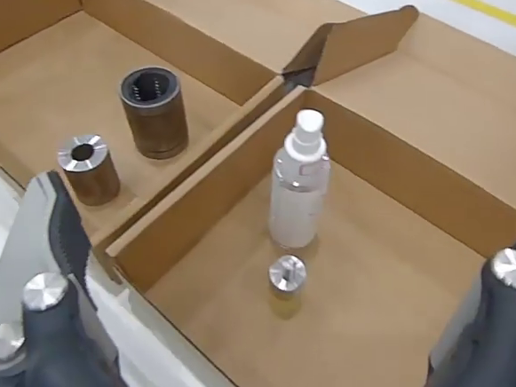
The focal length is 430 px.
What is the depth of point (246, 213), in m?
0.368
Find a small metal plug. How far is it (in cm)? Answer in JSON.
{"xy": [287, 277], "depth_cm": 28.7}
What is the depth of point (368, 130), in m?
0.360
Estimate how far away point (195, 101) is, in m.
0.443
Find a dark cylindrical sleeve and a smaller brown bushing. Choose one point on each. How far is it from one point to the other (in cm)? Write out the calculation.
Dark cylindrical sleeve: pixel (151, 113), depth ~ 35.1 cm
Smaller brown bushing: pixel (87, 169), depth ~ 32.9 cm
Offset across the image ~ 6.2 cm
Depth offset = 35.1 - 32.9 = 2.2 cm
Straight-line distance = sqrt(offset across the image**2 + depth offset**2) = sqrt(6.2**2 + 2.2**2) = 6.6 cm
